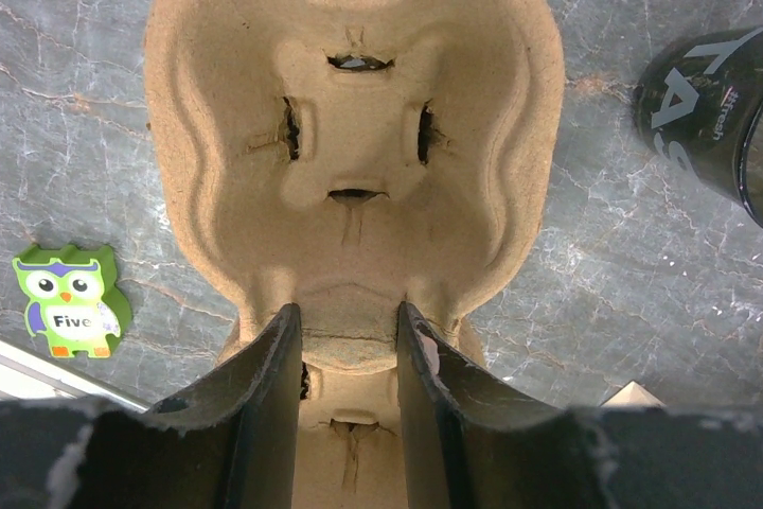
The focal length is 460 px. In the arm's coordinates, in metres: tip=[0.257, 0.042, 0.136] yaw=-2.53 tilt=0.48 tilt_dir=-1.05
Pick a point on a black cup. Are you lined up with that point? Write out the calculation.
Black cup: at (717, 85)
Where the gripper would land: (349, 313)
Error right in the picture ≈ 0.155 m
Error up in the picture ≈ 0.066 m
Picture right, in the arm's axes = (cos(yaw), sin(yaw)) = (cos(-2.53), sin(-2.53)) = (-0.819, -0.574)
Picture up, in the arm's axes = (-sin(yaw), cos(yaw)) = (0.574, -0.819)
Move = error right × picture right + error up × picture up = 0.155 × (-0.819, -0.574) + 0.066 × (0.574, -0.819) = (-0.089, -0.143) m
Goal = tip + move = (0.257, 0.042) + (-0.089, -0.143) = (0.168, -0.101) m
Distance to move = √((-0.089)² + (-0.143)²) = 0.168 m
Lined up (within 0.02 m)? 0.168 ≥ 0.02, so no
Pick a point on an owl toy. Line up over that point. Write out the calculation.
Owl toy: at (78, 308)
Where the gripper would land: (349, 313)
Error right in the picture ≈ -0.155 m
Error up in the picture ≈ -0.057 m
Picture right, in the arm's axes = (cos(yaw), sin(yaw)) = (cos(-2.53), sin(-2.53)) = (-0.819, -0.574)
Picture up, in the arm's axes = (-sin(yaw), cos(yaw)) = (0.574, -0.819)
Move = error right × picture right + error up × picture up = -0.155 × (-0.819, -0.574) + (-0.057) × (0.574, -0.819) = (0.094, 0.136) m
Goal = tip + move = (0.257, 0.042) + (0.094, 0.136) = (0.351, 0.178) m
Distance to move = √(0.094² + 0.136²) = 0.165 m
Lined up already (within 0.02 m)? 0.165 ≥ 0.02, so no
